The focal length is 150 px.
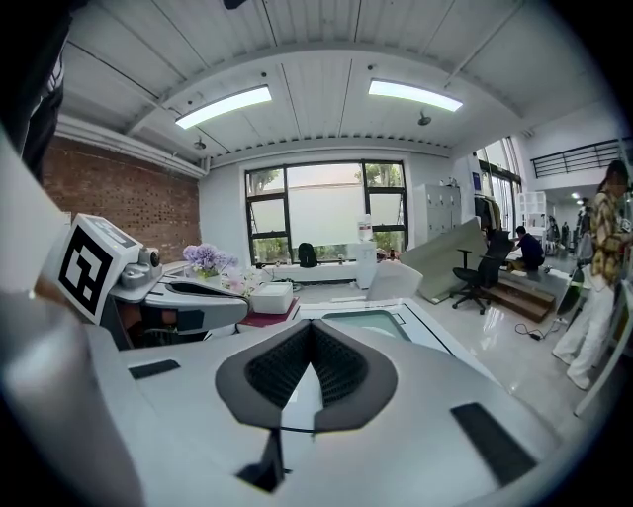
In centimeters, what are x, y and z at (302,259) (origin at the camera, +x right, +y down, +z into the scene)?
(-22.1, 23.8, 300.1)

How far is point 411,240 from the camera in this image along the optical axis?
2.87m

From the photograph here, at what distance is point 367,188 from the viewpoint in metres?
3.00

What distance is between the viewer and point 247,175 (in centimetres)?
312.4

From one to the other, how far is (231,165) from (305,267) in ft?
9.05

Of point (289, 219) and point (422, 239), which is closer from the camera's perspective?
point (422, 239)

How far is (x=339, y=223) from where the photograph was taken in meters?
3.15

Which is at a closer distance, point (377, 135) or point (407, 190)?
point (377, 135)

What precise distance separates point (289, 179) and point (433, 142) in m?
3.34

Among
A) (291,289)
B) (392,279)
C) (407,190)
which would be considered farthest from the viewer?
(407,190)

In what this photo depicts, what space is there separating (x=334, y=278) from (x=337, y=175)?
219.3cm

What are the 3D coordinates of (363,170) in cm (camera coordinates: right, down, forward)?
(109.2, -167.4, 293.5)

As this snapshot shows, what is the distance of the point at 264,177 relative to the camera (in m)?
3.14

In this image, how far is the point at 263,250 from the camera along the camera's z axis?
337.8 centimetres

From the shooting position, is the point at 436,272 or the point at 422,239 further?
the point at 422,239

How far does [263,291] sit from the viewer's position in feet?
1.66

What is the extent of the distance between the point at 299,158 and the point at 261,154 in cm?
77.9

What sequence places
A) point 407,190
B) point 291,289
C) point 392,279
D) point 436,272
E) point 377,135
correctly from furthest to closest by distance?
point 407,190 → point 377,135 → point 436,272 → point 392,279 → point 291,289

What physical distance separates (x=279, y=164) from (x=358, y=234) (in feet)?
7.46

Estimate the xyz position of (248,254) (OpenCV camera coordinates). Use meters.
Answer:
(-1.458, 0.155, 3.232)

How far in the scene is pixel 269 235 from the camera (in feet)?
10.80

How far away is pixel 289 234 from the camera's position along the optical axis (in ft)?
10.58

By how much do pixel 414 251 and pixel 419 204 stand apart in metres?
0.97
